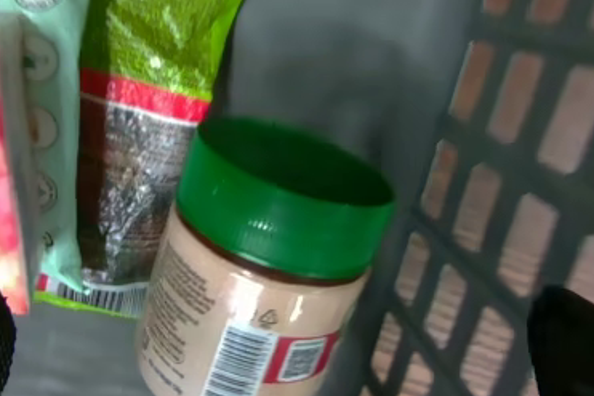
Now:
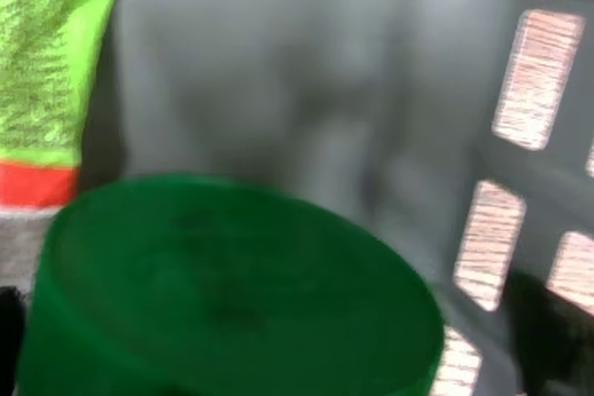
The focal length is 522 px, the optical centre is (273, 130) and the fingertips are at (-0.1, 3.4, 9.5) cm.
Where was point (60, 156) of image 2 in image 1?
[203, 94]
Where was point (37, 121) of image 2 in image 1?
[196, 75]
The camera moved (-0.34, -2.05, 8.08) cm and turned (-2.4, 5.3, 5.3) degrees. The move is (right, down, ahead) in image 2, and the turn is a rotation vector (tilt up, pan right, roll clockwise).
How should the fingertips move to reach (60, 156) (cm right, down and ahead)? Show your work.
Same point in image 1: (203, 94)
Lens distortion: small
Corrected for the turn = (203, 94) rotated by (2.4, -5.3, -5.3) degrees = (149, 80)
Parallax in x = 149 - 60 = 89 px
Pixels from centre = 149 - 273 = -124 px
Depth = (focal length × move right - pixels from centre × move ahead) / parallax = (522 × (-0.34) - (-124) × 8.08) / 89 = (-177.48 - (-1001.92)) / 89 = 824.44 / 89 = 9.3 cm
Right of the camera = (x - centre x) × depth / focal length = (60 - 273) × 9.3 / 522 = -3.8 cm
Down from the camera = (y - centre y) × depth / focal length = (156 - 130) × 9.3 / 522 = 0.5 cm
Offset = (right, down, depth) - fingertips = (-3.8, 0.5, 9.3) - (-0.1, 3.4, 9.5) = (-3.7, -2.9, -0.2) cm
Between the fingers? no
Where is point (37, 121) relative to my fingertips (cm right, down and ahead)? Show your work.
Same point in image 1: (196, 75)
Lens distortion: small
Corrected for the turn = (196, 75) rotated by (2.4, -5.3, -5.3) degrees = (139, 61)
Parallax in x = 139 - 37 = 102 px
Pixels from centre = 139 - 273 = -134 px
Depth = (focal length × move right - pixels from centre × move ahead) / parallax = (522 × (-0.34) - (-134) × 8.08) / 102 = (-177.48 - (-1082.72)) / 102 = 905.24 / 102 = 8.9 cm
Right of the camera = (x - centre x) × depth / focal length = (37 - 273) × 8.9 / 522 = -4.0 cm
Down from the camera = (y - centre y) × depth / focal length = (121 - 130) × 8.9 / 522 = -0.2 cm
Offset = (right, down, depth) - fingertips = (-4.0, -0.2, 8.9) - (-0.1, 3.4, 9.5) = (-3.9, -3.6, -0.6) cm
Between the fingers? no
